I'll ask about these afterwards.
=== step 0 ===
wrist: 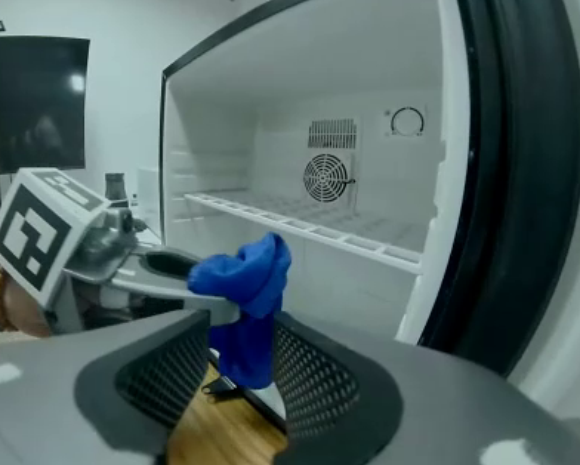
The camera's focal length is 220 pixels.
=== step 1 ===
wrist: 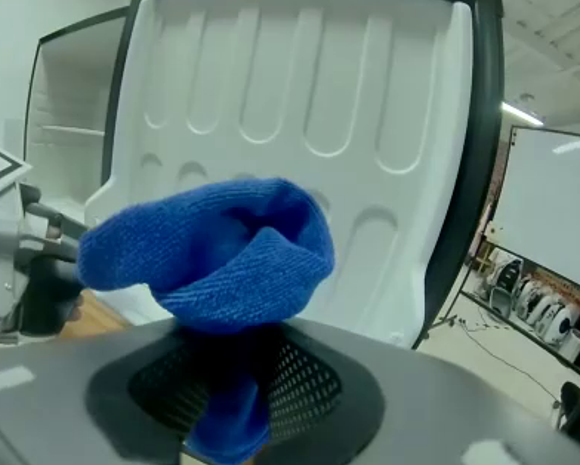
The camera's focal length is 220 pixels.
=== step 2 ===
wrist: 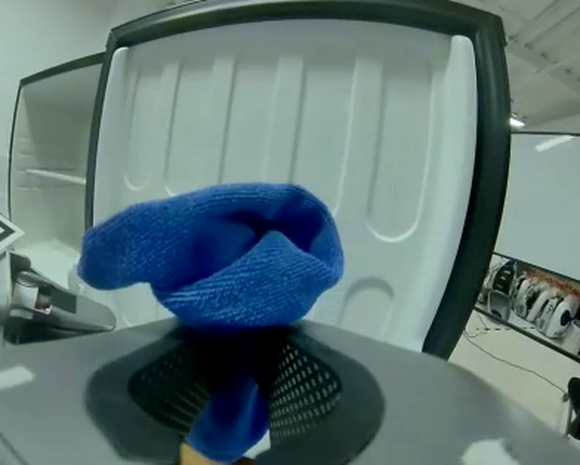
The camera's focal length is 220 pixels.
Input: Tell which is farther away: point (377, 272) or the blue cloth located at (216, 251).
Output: point (377, 272)
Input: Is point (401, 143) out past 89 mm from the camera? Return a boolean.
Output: True
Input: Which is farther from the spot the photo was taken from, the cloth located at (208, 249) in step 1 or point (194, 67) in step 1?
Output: point (194, 67) in step 1
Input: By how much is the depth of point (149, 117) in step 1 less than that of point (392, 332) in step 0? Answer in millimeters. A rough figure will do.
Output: 157
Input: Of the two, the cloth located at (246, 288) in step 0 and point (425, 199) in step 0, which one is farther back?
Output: point (425, 199) in step 0
